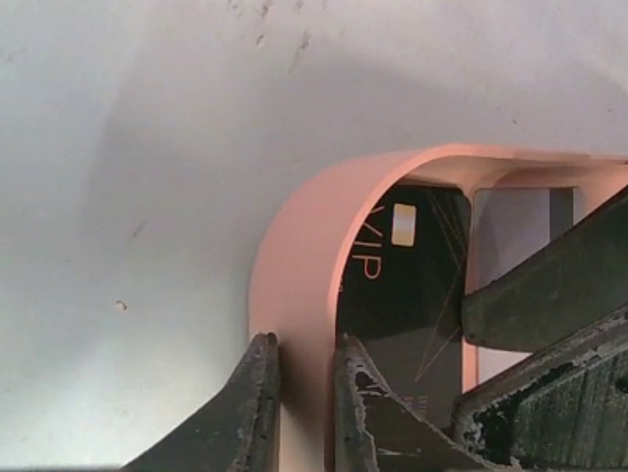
From the camera's point of view, which is nearer: the point at x=215, y=39 or the point at x=18, y=54?
A. the point at x=18, y=54
B. the point at x=215, y=39
A. the point at x=18, y=54
What's the camera's distance to the point at x=335, y=87?
A. 183 mm
B. 332 mm
A. 183 mm
i need the depth for the point at x=620, y=312
A. 127 mm
B. 187 mm
A. 127 mm
